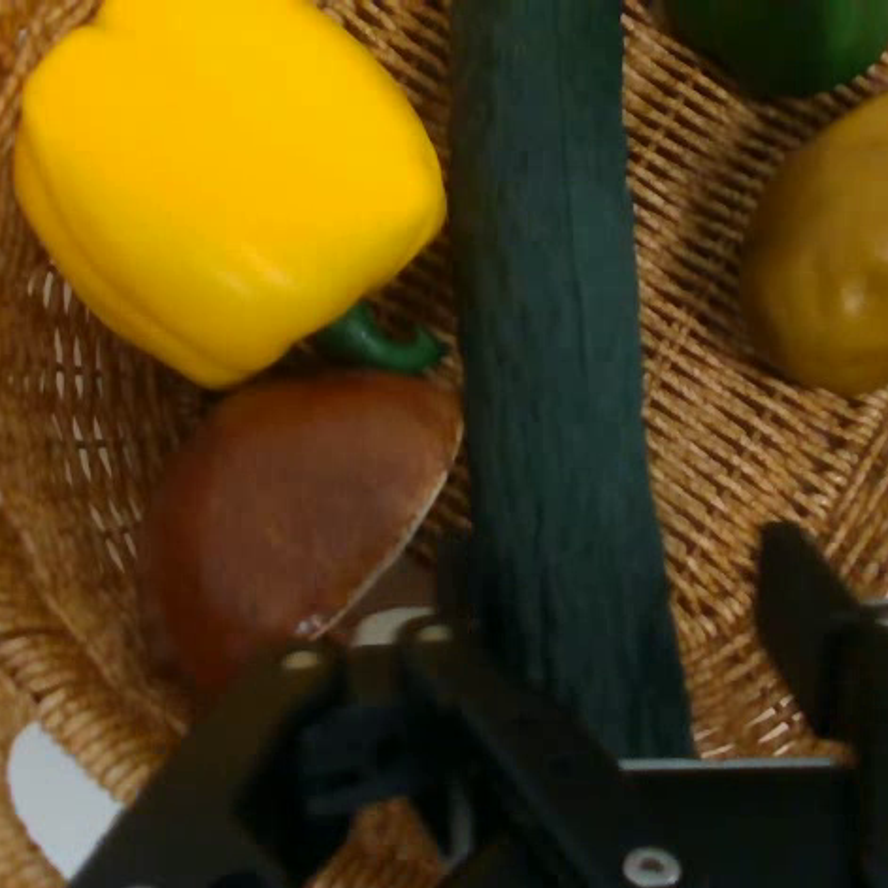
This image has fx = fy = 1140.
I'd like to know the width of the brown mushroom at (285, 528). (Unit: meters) 0.070 meters
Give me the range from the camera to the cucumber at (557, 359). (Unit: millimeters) 219 millimeters
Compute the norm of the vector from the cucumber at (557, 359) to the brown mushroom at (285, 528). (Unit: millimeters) 61 millimeters
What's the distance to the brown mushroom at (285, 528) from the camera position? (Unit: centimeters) 20.6 centimeters
